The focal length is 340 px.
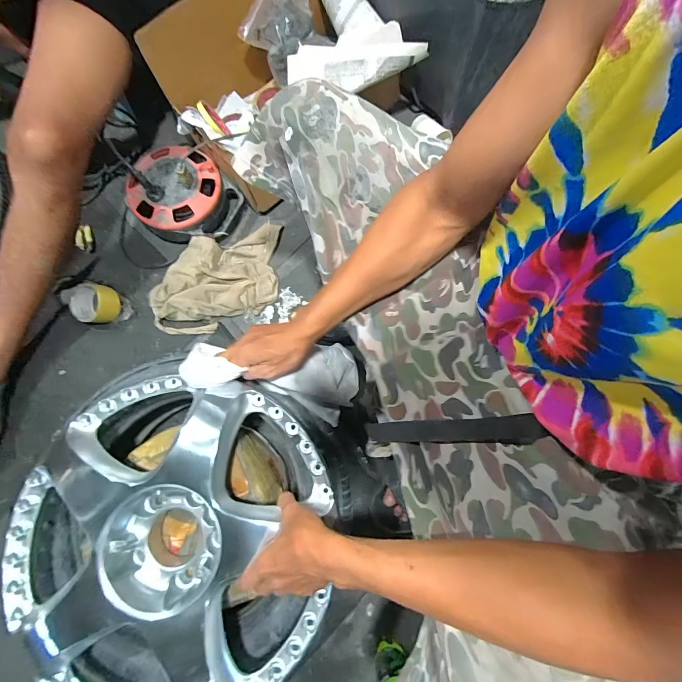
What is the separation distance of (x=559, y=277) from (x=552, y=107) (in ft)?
0.358

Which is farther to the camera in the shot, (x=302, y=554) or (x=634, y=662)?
(x=302, y=554)

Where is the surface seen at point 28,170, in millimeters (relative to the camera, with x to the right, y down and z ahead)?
(-516, -282, 556)

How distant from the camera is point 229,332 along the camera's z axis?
2.482 ft

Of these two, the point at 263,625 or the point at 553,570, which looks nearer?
the point at 553,570

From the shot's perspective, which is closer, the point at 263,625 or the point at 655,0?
the point at 655,0

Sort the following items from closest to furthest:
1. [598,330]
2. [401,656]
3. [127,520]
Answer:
1. [598,330]
2. [127,520]
3. [401,656]

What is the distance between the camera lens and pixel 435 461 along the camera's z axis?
365mm

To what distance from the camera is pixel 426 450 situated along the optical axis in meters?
0.373

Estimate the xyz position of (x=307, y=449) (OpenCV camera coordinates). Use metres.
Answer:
(-0.048, 0.157, 0.486)

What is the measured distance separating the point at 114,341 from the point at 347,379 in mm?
533

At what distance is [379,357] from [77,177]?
635mm

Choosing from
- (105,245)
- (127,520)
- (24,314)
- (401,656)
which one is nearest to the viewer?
(127,520)

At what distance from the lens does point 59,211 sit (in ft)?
1.967

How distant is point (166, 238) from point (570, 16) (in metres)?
0.802

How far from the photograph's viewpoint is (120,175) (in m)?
0.865

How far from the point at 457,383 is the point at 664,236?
0.810 ft

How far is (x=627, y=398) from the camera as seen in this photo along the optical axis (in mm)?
240

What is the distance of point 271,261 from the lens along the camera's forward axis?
2.569 ft

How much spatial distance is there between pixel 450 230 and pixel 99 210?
2.926 ft

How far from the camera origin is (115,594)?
405mm

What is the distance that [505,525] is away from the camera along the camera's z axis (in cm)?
32.4

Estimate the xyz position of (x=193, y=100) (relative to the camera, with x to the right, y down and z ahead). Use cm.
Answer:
(-34.7, -56.5, 79.2)
